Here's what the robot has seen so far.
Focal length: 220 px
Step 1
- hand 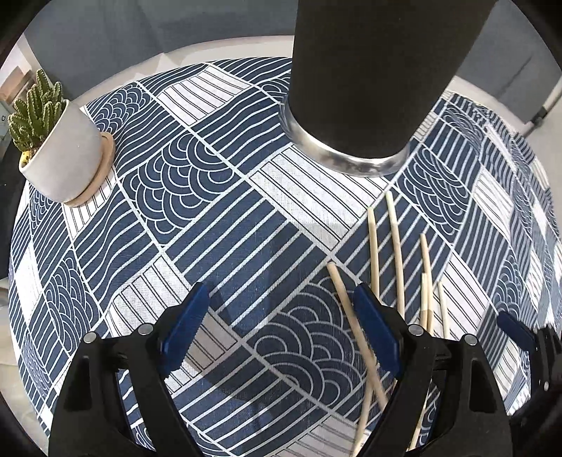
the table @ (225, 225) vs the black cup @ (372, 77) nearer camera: the black cup
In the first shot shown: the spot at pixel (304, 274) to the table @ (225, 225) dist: 5.7 cm
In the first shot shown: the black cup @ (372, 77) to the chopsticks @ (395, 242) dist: 10.3 cm
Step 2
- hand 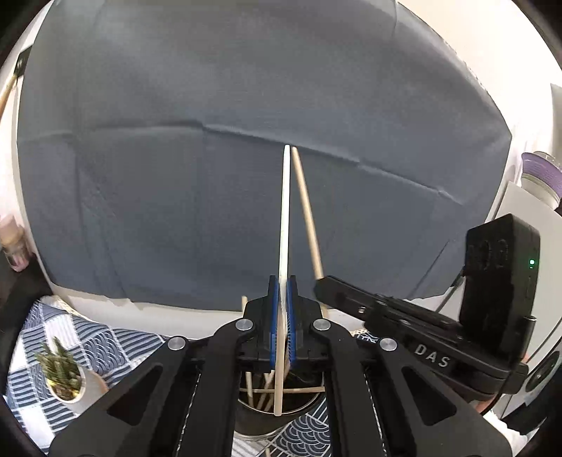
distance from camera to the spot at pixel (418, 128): 26.8 cm
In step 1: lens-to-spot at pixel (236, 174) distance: 14.4 cm
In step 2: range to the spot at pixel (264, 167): 25.7 cm
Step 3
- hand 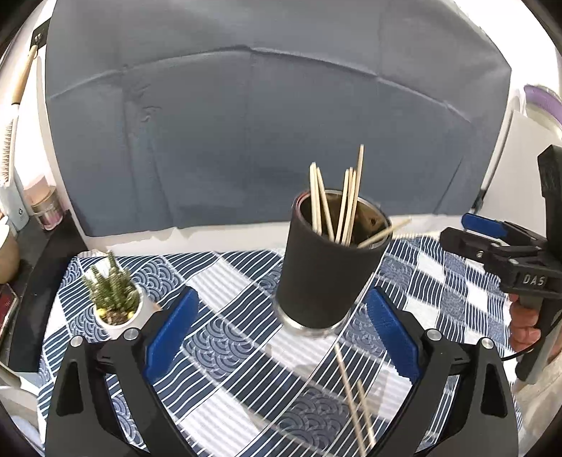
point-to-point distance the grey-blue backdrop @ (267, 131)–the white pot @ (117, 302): 30.9 cm
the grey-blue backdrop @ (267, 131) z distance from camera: 31.7 cm
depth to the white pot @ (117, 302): 17.6 cm
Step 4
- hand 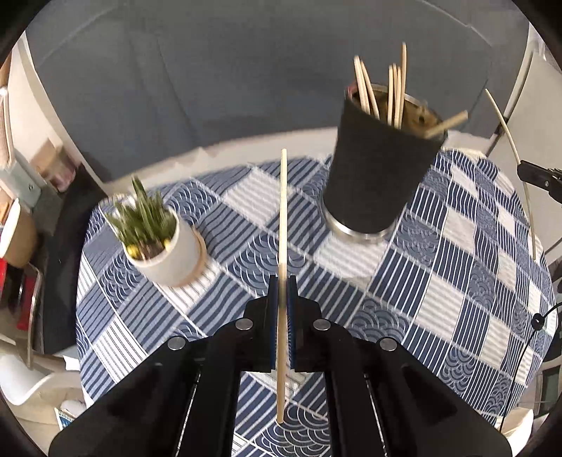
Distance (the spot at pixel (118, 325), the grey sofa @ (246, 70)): 39.4 cm
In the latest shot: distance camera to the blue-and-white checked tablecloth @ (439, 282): 23.1 cm
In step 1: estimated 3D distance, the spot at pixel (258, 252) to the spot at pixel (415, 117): 13.0 cm
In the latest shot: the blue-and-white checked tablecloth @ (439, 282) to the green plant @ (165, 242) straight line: 33.5 cm
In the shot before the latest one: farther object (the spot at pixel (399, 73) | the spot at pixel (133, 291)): the spot at pixel (399, 73)
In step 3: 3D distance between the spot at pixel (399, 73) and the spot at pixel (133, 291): 51.6 cm
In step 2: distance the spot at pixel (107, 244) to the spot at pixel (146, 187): 12.7 cm
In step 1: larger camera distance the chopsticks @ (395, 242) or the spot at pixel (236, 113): the spot at pixel (236, 113)
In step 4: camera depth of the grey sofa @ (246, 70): 25.1 cm
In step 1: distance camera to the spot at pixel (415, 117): 10.1 cm
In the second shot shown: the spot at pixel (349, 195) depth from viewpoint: 30.2 cm
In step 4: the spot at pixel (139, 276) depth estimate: 24.0 cm
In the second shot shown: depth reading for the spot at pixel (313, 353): 6.7 cm
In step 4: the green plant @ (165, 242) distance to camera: 18.6 cm
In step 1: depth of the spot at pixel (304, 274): 12.5 cm
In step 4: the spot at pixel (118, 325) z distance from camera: 20.2 cm
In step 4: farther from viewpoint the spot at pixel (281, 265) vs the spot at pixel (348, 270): the spot at pixel (348, 270)
